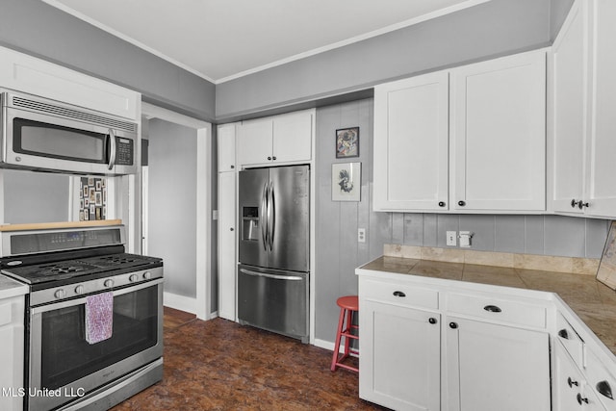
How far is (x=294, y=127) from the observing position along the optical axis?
10.1 ft

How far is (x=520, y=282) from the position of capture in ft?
5.68

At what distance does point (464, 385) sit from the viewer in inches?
68.2

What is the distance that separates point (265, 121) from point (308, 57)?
797mm

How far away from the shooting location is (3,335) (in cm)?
152

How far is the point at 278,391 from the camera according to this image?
2.23m

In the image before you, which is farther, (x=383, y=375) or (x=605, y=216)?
(x=383, y=375)

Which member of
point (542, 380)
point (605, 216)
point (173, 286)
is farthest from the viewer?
point (173, 286)

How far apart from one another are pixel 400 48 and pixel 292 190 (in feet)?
4.90

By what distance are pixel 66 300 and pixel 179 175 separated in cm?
247

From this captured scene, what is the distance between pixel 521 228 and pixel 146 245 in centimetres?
436

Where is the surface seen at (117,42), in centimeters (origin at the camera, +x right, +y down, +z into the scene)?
(-150, -128, 246)

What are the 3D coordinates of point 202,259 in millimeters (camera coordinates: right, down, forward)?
(-1208, 618, 3576)

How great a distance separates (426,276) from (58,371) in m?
2.14

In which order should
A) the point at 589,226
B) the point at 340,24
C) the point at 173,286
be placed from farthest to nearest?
the point at 173,286 → the point at 340,24 → the point at 589,226

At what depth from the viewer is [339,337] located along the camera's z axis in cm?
250

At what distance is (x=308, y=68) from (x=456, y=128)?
1415 millimetres

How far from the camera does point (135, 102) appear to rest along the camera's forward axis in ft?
8.30

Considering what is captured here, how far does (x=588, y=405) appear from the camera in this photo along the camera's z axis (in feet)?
3.64

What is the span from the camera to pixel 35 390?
1.60m

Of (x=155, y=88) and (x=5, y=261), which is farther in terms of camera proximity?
(x=155, y=88)

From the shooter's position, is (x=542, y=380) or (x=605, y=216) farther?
(x=542, y=380)

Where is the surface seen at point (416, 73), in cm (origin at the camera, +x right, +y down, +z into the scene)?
(79, -96, 226)
